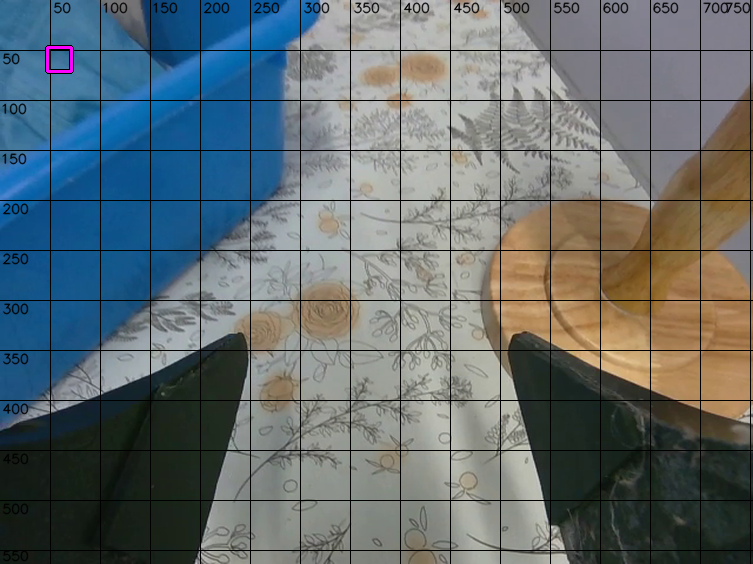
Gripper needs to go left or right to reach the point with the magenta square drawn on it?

left

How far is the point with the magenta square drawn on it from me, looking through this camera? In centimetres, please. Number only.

23.1

